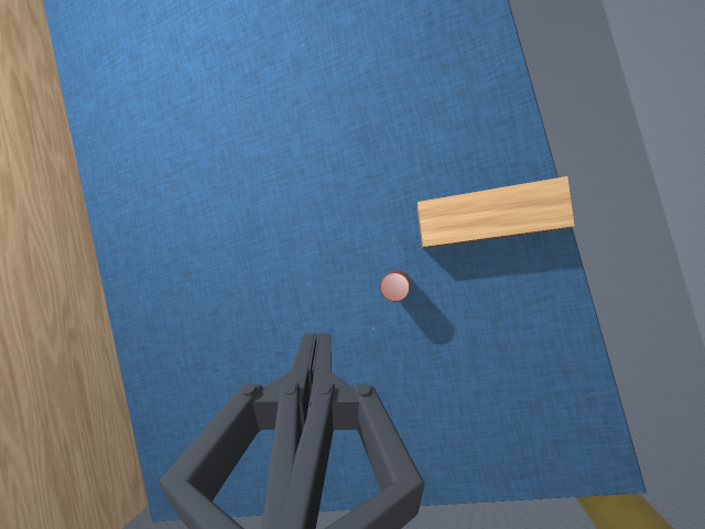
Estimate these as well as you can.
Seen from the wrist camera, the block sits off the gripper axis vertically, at 2.2 centimeters up.
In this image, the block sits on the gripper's right.
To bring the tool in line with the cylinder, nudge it right.
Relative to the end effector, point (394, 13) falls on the right.
